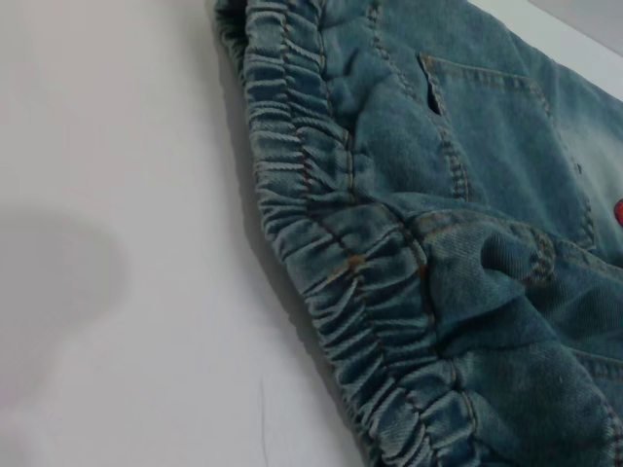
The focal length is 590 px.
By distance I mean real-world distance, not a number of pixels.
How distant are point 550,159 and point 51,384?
322mm

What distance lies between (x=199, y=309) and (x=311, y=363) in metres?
0.05

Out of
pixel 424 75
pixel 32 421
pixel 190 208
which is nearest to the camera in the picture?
pixel 32 421

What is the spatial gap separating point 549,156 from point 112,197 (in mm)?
284

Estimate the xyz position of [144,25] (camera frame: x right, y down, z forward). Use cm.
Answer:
(-6.7, -8.7, 24.6)

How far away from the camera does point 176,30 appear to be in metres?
0.26

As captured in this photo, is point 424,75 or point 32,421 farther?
point 424,75

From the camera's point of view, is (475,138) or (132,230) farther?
(475,138)

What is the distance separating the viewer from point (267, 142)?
9.41 inches

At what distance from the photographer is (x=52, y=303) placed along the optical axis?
7.10 inches

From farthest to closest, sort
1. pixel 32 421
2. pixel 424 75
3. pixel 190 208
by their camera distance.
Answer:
pixel 424 75
pixel 190 208
pixel 32 421

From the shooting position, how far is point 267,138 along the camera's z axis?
240 millimetres

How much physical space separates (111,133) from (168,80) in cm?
4.1

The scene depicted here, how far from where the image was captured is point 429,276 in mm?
232

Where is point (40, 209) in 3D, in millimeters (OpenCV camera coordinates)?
(-84, -9, 190)

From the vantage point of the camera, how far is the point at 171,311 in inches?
7.98

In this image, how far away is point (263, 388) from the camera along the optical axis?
213 millimetres

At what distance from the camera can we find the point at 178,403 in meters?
0.19

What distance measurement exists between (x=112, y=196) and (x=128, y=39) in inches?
2.83

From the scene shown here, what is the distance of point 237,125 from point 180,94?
28 millimetres

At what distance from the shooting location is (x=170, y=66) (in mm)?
246

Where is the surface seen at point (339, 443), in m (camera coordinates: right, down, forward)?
(0.012, 0.076, 0.222)

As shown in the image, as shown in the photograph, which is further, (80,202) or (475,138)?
(475,138)
